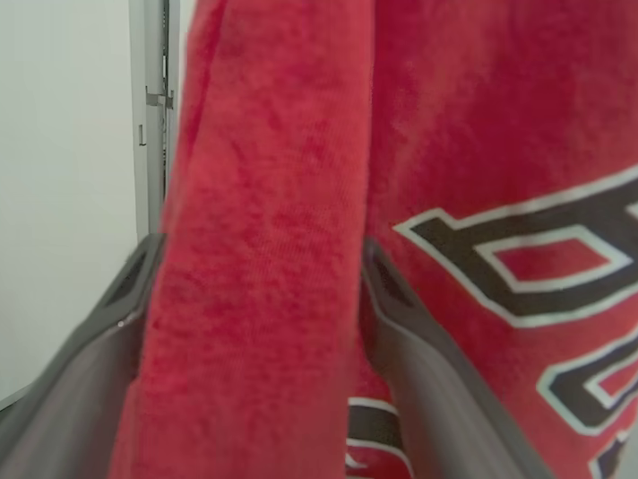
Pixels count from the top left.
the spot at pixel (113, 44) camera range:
596mm
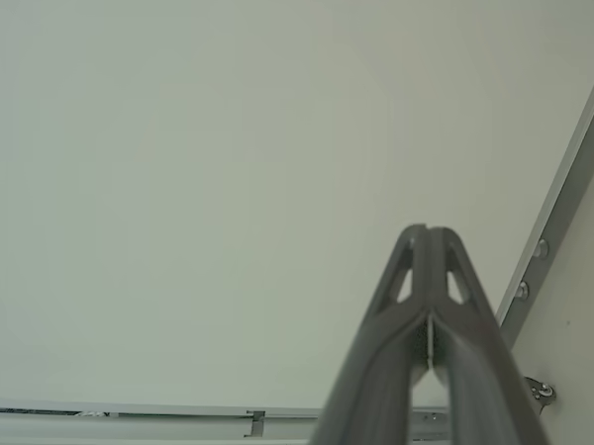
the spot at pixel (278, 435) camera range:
987mm
